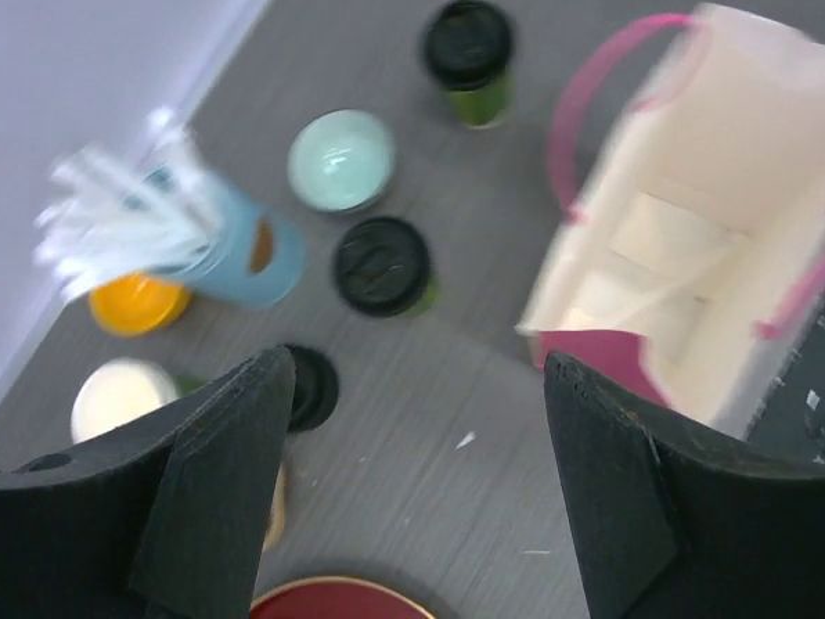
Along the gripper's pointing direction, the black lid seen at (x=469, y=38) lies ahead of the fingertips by 40.2 centimetres.
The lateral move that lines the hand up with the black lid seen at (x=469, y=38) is 4.4 centimetres right.
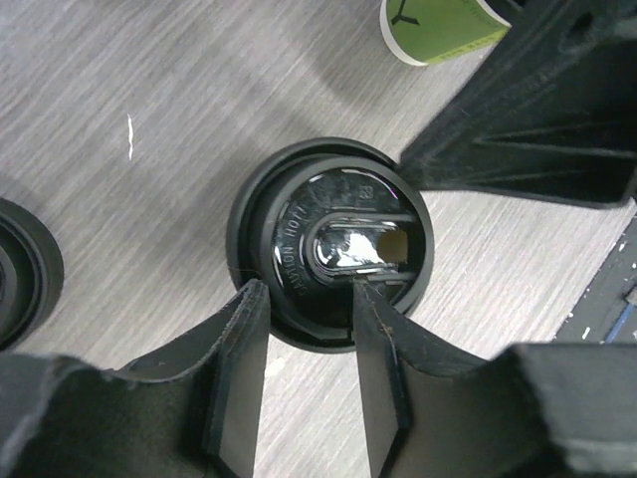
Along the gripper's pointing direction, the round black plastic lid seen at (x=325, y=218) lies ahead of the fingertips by 1.7 centimetres.
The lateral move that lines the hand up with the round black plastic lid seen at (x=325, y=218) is 0.6 centimetres right.
